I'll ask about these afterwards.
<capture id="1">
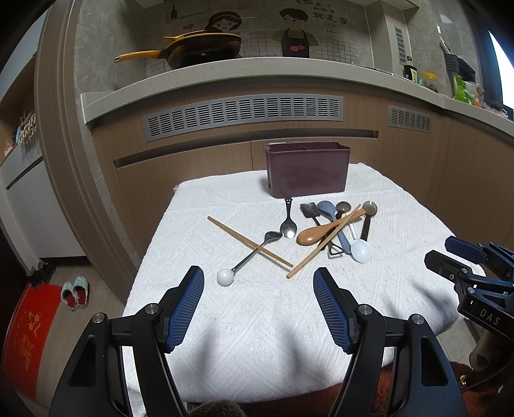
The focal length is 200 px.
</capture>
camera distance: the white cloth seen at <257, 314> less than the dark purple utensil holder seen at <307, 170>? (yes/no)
yes
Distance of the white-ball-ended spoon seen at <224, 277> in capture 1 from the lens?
24.0 cm
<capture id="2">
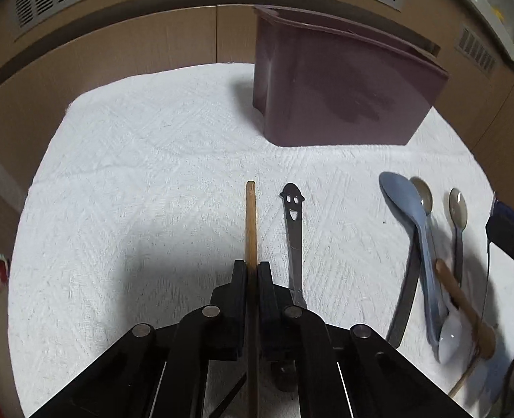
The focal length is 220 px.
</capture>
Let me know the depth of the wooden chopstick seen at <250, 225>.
14.3 cm
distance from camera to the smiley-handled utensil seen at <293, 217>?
14.9 cm
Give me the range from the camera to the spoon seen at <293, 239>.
14.1 cm
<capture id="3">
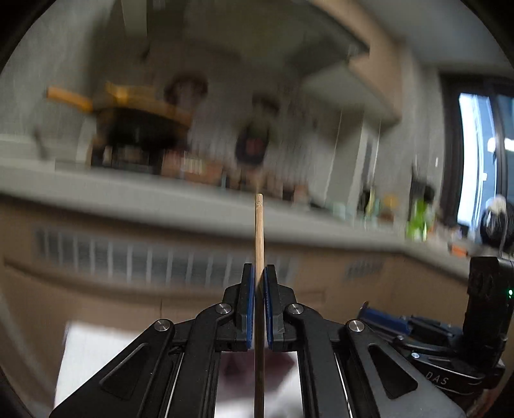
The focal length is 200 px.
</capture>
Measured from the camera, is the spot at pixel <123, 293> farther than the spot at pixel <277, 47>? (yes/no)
no
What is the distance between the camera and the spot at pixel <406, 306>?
59.5 cm
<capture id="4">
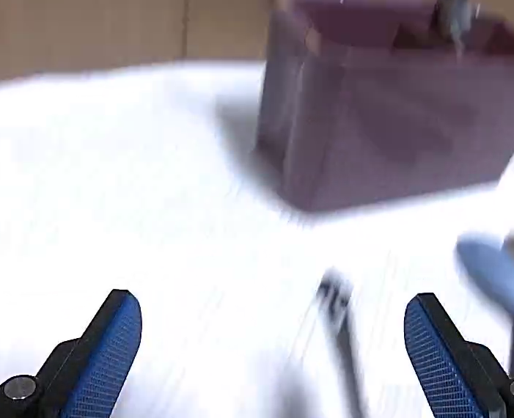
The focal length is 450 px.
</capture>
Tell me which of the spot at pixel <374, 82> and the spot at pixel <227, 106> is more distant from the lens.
the spot at pixel <227, 106>
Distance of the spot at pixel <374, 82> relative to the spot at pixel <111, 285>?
15.8 cm
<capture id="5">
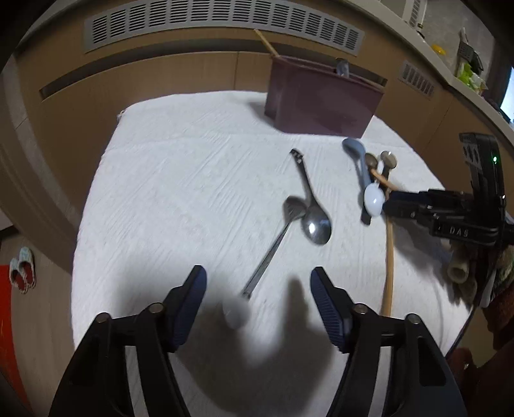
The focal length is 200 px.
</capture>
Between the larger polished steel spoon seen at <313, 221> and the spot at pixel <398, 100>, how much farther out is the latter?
27.6 cm
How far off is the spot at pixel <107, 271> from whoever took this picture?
11.6 cm
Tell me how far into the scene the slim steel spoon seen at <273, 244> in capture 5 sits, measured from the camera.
15.6 cm
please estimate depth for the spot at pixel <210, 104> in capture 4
32.7 cm
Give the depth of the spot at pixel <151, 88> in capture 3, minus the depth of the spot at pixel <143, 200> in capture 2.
49.2 cm
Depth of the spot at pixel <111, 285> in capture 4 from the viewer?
20.9 cm
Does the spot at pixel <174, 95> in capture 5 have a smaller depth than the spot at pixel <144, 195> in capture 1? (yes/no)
yes
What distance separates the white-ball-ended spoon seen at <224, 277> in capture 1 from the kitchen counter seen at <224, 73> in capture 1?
46.7 cm
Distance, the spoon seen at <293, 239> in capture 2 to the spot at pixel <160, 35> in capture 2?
29.1 cm
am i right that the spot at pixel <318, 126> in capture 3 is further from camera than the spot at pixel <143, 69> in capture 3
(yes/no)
yes
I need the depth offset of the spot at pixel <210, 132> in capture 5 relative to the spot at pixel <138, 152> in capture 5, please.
3.9 cm
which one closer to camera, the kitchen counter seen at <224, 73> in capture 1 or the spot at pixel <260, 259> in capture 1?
the spot at pixel <260, 259> in capture 1
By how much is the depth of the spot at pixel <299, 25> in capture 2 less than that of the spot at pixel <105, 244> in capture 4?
13.0 cm
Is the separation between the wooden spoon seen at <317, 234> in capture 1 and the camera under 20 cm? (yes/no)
no
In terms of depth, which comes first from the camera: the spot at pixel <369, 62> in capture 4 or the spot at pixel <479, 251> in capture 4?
the spot at pixel <369, 62> in capture 4
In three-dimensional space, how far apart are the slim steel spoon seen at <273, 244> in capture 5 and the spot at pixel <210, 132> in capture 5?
17.4 cm
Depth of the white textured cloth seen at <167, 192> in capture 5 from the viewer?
17.0 cm
